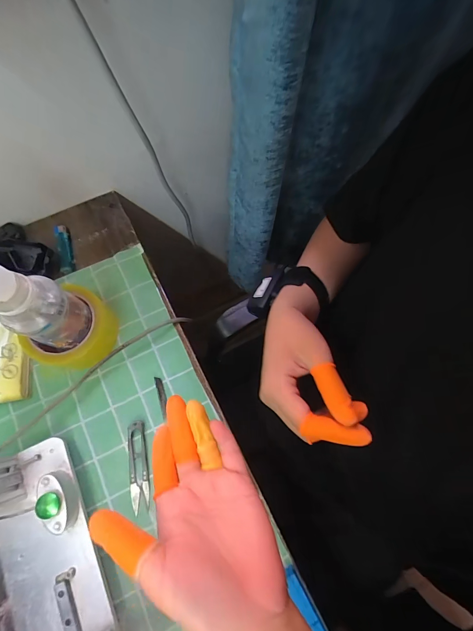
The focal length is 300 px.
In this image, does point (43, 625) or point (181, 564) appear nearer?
point (181, 564)

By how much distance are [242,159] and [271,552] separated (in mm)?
428

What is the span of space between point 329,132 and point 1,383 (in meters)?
0.57

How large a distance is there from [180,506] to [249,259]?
0.49 m

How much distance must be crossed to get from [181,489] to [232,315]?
28.4 cm

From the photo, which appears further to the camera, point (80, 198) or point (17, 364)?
point (80, 198)

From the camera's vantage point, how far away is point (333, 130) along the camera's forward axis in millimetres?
434

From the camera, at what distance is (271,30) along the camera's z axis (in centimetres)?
25.0

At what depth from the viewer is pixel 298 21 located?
0.24 meters

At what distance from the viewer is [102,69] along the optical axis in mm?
302

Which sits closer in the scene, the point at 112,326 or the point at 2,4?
the point at 2,4

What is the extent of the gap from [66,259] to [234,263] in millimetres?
364

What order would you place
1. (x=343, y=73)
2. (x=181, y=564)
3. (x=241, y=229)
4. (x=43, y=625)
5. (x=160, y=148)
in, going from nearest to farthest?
1. (x=181, y=564)
2. (x=43, y=625)
3. (x=343, y=73)
4. (x=160, y=148)
5. (x=241, y=229)

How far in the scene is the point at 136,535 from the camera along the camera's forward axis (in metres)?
0.18

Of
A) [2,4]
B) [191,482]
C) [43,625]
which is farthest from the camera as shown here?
[43,625]

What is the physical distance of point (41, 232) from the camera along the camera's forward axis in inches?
17.83

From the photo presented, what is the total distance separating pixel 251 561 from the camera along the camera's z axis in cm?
17.5

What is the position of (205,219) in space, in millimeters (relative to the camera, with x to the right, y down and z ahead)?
(-64, -198, 607)

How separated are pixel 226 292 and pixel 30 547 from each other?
778mm

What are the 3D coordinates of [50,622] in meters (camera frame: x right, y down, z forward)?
(-0.185, 0.304, 0.293)

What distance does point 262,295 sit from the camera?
0.39 m

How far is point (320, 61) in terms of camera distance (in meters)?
0.38

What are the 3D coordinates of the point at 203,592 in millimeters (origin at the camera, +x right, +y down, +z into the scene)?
(-18, 151, 161)
